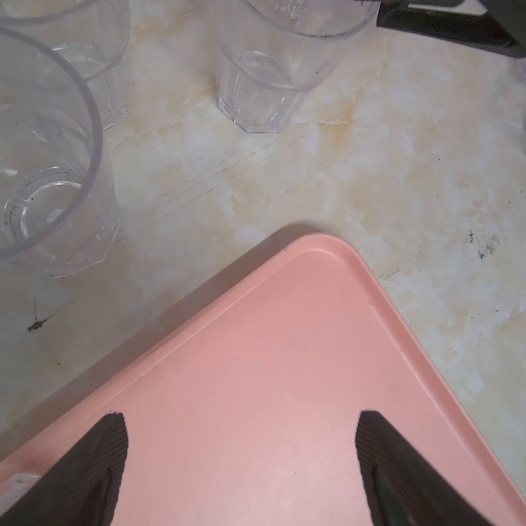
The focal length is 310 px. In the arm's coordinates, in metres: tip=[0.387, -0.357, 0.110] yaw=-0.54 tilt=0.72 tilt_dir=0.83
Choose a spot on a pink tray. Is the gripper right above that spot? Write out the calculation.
Pink tray: at (241, 403)
Spot straight below the gripper: (208, 387)
Error right in the image ≈ 0.020 m
Error up in the image ≈ -0.010 m
Image right, in the arm's axes = (cos(yaw), sin(yaw)) = (cos(-0.54), sin(-0.54)) = (0.858, -0.514)
Image up, in the arm's axes = (-sin(yaw), cos(yaw)) = (0.514, 0.858)
Move = error right × image right + error up × image up = 0.020 × (0.858, -0.514) + (-0.010) × (0.514, 0.858) = (0.012, -0.019) m
Target = tip + move = (0.387, -0.357) + (0.012, -0.019) = (0.399, -0.376) m
Length of the move = √(0.012² + (-0.019)²) = 0.022 m
Lined up (within 0.02 m)? 0.022 ≥ 0.02, so no
